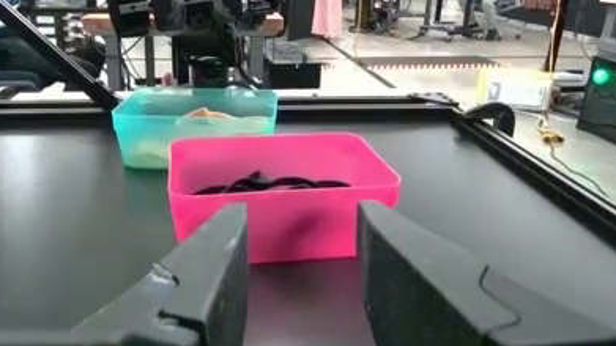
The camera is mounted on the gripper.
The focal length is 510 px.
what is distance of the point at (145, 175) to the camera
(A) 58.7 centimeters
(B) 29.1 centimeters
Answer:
A
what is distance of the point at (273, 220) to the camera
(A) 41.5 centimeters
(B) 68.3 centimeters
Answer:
A
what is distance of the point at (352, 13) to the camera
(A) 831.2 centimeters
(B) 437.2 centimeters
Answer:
B
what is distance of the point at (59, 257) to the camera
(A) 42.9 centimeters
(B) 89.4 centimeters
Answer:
A
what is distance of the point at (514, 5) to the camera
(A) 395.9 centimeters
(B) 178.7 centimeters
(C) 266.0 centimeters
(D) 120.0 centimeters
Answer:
A
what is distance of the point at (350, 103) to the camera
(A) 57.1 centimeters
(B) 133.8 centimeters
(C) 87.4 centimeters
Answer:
C
